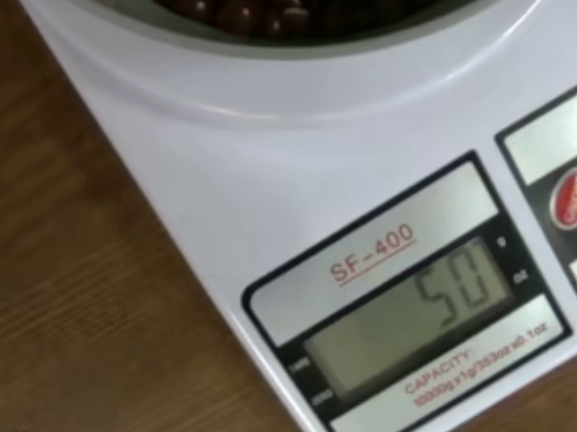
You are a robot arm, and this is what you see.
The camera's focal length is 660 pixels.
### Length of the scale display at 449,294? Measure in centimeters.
It measures roughly 5.1 cm.

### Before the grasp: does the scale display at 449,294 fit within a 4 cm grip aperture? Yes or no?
yes

